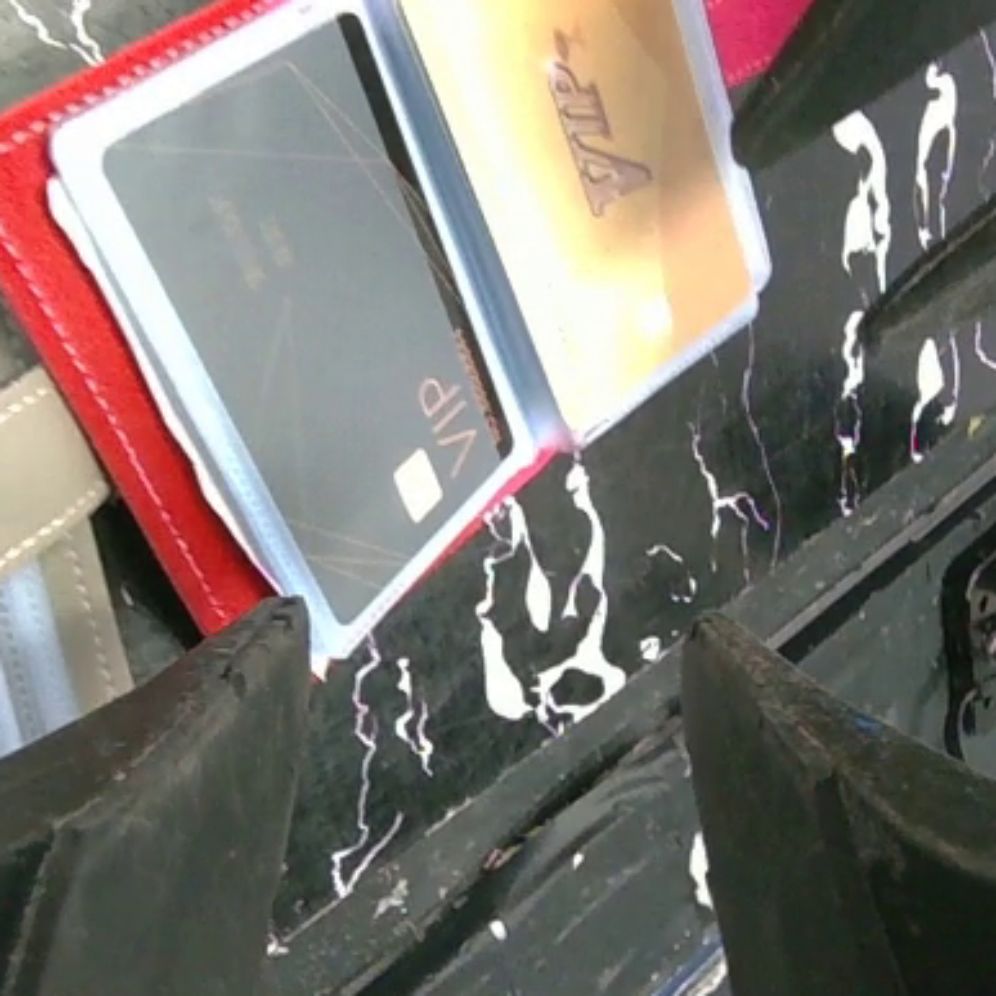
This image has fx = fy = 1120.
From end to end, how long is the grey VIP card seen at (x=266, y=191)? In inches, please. I make the grey VIP card seen at (x=266, y=191) about 3 in.
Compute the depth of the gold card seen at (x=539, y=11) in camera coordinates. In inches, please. 7 in from the camera.
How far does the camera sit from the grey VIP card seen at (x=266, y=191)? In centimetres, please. 16 cm or so.
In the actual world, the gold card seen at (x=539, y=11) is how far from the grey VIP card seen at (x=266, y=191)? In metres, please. It comes to 0.06 m.
